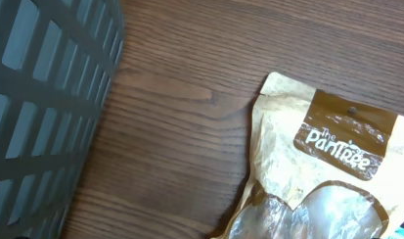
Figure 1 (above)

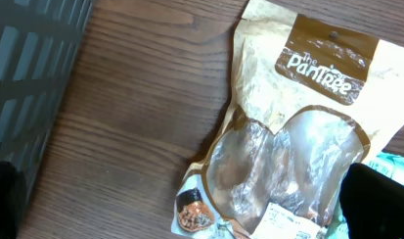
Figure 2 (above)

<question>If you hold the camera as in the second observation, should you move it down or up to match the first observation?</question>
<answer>up</answer>
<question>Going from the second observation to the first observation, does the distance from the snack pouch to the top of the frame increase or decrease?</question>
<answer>increase</answer>
